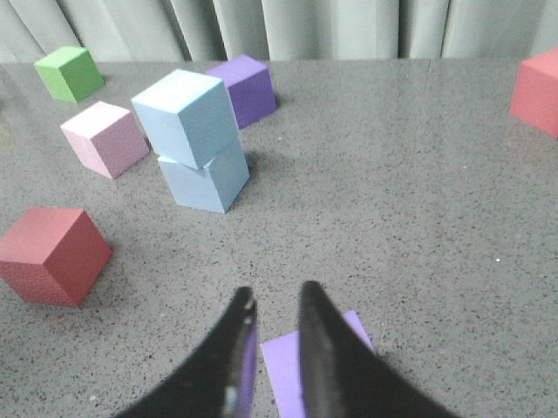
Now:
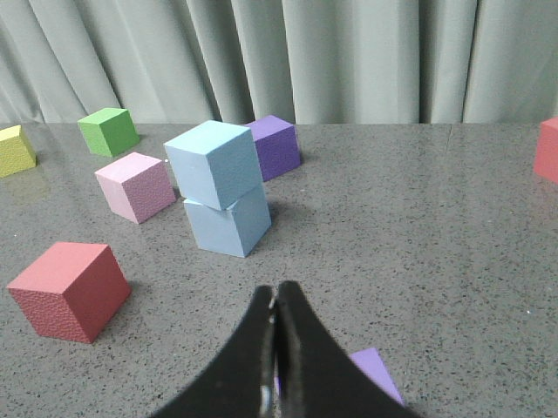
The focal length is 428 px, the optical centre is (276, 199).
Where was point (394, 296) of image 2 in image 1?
[372, 248]
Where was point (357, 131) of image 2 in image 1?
[335, 69]
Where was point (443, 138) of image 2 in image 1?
[422, 76]
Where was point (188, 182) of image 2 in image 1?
[161, 140]
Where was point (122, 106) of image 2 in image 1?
[81, 43]
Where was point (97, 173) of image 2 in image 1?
[62, 127]
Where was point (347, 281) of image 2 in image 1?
[327, 235]
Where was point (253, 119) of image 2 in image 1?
[224, 56]
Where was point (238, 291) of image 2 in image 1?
[220, 248]
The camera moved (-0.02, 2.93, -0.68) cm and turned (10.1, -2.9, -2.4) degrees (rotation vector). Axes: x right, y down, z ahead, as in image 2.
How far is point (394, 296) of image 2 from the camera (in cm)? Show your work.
Same point in image 1: (372, 248)
Lens distortion: small
With the camera's turn undone = (372, 248) rotated by (-10.1, 2.9, 2.4) degrees = (395, 333)
Parallax in y = 333 − 296 = 37 px
Pixels from centre = 333 − 199 = 134 px
Depth = (focal length × move down − pixels from centre × move ahead) ÷ parallax = (428 × 2.93 − 134 × (-0.68)) ÷ 37 = (1254.04 − (-91.12)) ÷ 37 = 1345.16 ÷ 37 = 36.4 cm
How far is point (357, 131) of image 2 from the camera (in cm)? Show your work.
Same point in image 1: (335, 69)
Lens distortion: small
With the camera's turn undone = (335, 69) rotated by (-10.1, 2.9, 2.4) degrees = (358, 150)
Parallax in y = 150 − 131 = 19 px
Pixels from centre = 150 − 199 = -49 px
Depth = (focal length × move down − pixels from centre × move ahead) ÷ parallax = (428 × 2.93 − (-49) × (-0.68)) ÷ 19 = (1254.04 − 33.32) ÷ 19 = 1220.72 ÷ 19 = 64.2 cm
